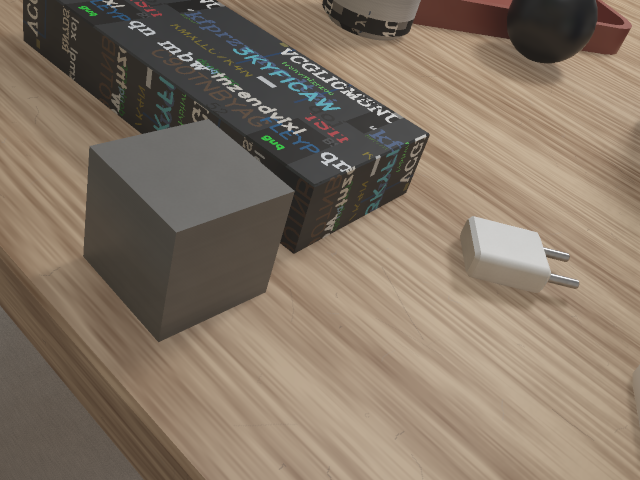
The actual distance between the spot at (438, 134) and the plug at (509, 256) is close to 12.7 centimeters.
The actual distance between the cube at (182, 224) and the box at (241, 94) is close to 11.5 centimeters.
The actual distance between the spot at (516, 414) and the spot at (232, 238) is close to 12.1 centimeters.
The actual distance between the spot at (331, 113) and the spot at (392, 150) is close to 3.4 centimeters.
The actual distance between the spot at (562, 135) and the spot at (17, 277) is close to 34.7 centimeters.
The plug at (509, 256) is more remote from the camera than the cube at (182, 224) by 9.3 centimeters.
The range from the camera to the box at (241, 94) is 30.3 centimeters.
